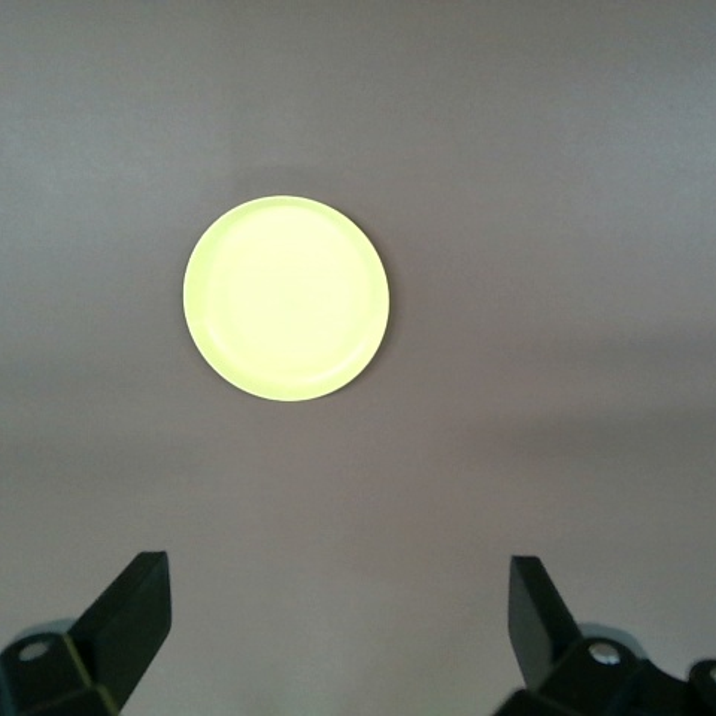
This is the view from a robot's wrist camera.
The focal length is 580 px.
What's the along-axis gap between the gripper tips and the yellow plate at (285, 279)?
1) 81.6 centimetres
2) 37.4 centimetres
2
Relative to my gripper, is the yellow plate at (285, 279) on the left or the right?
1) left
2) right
1
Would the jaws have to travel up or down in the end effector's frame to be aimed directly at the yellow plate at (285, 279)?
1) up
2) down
1
